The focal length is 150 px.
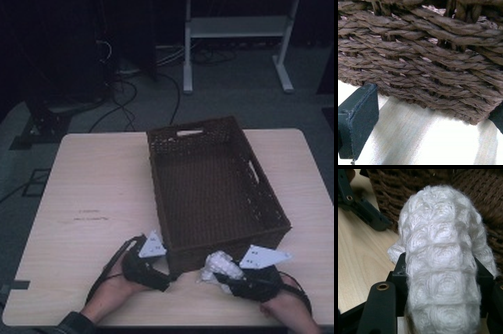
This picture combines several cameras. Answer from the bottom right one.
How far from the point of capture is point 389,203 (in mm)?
147

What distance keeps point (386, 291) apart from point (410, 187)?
0.084 metres

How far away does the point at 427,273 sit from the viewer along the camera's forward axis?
0.065m

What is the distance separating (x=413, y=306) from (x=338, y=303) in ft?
0.331

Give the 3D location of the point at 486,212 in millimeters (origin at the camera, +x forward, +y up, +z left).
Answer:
(84, 22, -37)

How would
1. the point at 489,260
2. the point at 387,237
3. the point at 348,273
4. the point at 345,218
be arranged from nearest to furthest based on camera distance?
the point at 489,260 < the point at 348,273 < the point at 387,237 < the point at 345,218

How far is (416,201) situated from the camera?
0.079m

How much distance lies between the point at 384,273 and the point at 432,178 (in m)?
0.098

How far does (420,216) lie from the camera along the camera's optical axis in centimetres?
7.5

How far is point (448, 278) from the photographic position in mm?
60

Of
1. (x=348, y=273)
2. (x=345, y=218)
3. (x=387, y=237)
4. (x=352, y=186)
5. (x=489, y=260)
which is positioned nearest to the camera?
(x=489, y=260)

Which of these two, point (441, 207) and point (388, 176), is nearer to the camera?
point (441, 207)

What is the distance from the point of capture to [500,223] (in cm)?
8.2

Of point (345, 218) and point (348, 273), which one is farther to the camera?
point (345, 218)

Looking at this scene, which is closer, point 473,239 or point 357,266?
point 473,239

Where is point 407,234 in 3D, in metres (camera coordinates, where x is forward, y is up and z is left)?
(0.081, 0.009, 0.007)

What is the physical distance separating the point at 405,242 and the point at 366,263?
8.9cm

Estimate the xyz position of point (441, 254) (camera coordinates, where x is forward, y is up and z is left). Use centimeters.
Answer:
(6.4, -0.1, -0.9)

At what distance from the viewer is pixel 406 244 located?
8.0 cm

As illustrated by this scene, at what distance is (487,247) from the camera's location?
0.083 m

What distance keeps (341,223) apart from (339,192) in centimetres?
5.7

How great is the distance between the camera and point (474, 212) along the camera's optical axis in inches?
2.91
